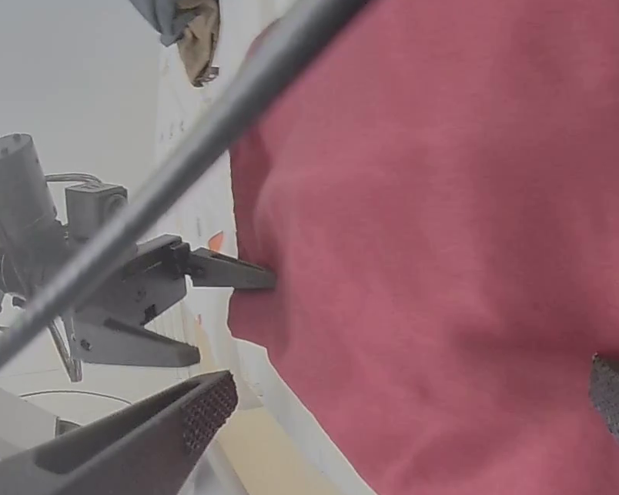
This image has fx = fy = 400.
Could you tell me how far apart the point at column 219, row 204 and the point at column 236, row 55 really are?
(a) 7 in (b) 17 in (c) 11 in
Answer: (a)
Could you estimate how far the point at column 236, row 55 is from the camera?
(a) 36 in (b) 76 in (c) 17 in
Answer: (c)
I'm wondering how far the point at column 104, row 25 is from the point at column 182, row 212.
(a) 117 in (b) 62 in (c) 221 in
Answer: (a)
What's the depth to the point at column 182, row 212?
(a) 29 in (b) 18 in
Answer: (a)
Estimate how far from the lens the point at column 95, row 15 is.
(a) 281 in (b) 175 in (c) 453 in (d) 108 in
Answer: (d)
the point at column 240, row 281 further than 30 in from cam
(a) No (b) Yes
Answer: (a)
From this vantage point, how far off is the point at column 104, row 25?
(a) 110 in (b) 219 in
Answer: (a)
